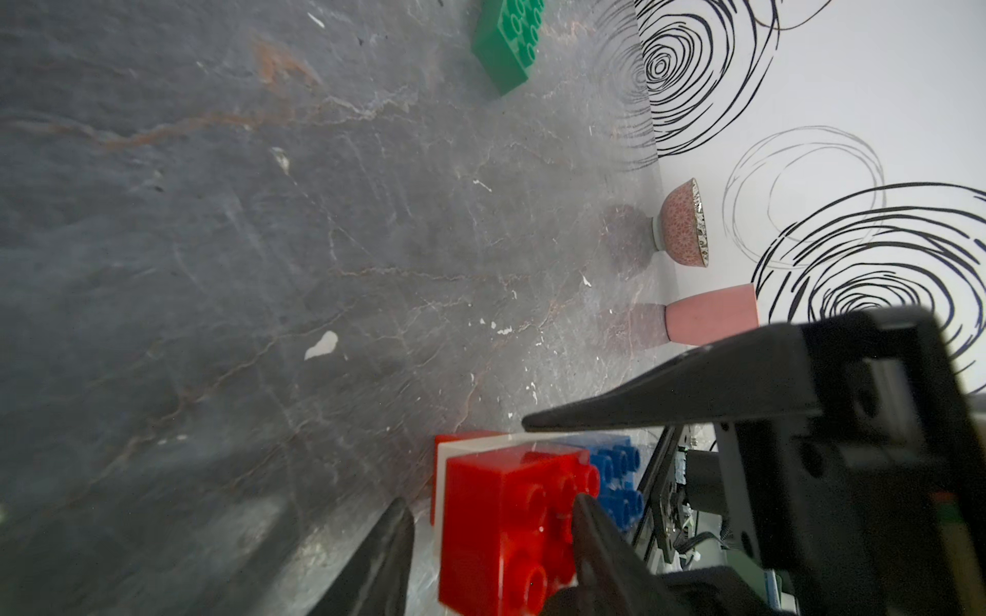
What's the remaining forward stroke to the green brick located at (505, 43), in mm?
That'd be 165 millimetres.
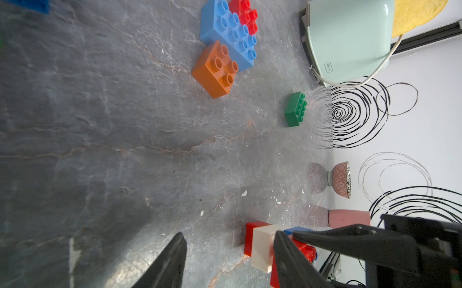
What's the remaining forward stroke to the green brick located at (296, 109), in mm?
That'd be 224 millimetres.
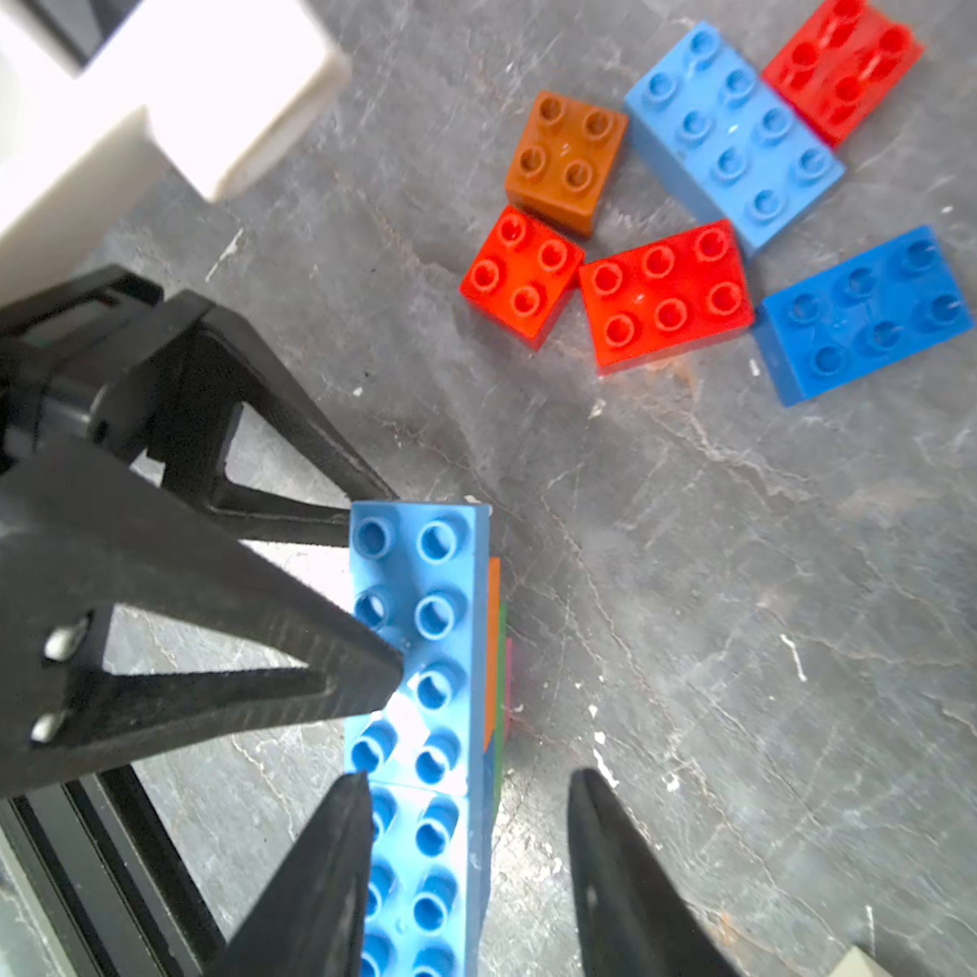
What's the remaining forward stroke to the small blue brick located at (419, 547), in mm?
That'd be 45 millimetres.
